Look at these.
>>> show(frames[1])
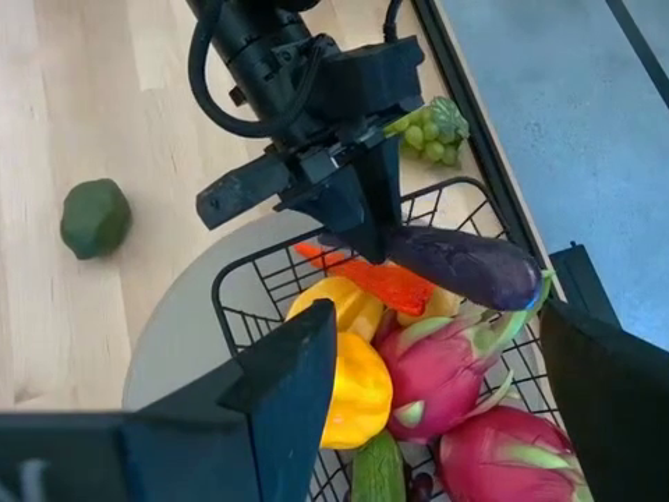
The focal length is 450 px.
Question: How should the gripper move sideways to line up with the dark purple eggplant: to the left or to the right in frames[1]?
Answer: right

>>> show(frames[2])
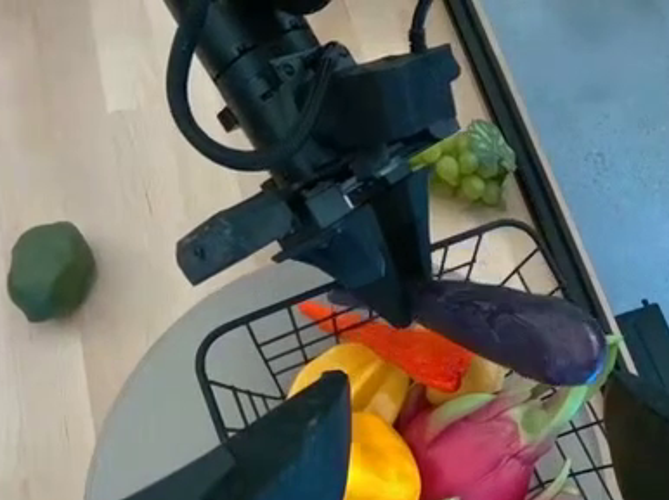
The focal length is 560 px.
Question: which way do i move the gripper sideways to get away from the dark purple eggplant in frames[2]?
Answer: left

